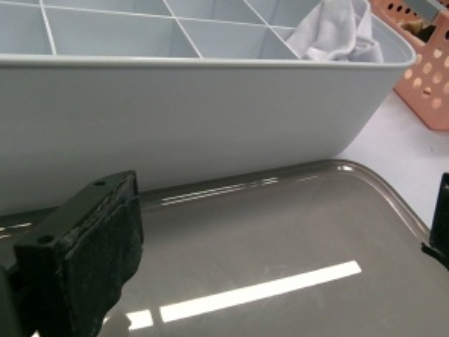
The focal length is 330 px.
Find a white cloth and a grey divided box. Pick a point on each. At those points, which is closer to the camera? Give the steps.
White cloth: pixel (329, 37), depth ≈ 20.4 cm
Grey divided box: pixel (88, 88), depth ≈ 10.2 cm
Comparison: 10.2 < 20.4
Answer: grey divided box
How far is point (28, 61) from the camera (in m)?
0.088
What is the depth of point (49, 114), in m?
0.104
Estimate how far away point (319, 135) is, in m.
0.190
